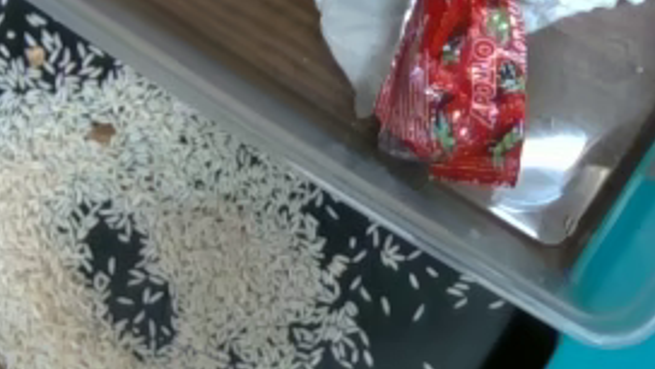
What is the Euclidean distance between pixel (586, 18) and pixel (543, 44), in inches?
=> Roughly 0.8 inches.
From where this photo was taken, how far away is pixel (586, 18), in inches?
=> Somewhere near 12.0 inches.
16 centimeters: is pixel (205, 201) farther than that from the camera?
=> yes
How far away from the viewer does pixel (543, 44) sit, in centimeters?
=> Its depth is about 30.7 centimeters.
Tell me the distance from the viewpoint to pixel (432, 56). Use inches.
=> About 10.4 inches from the camera.
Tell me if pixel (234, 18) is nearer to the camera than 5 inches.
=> no
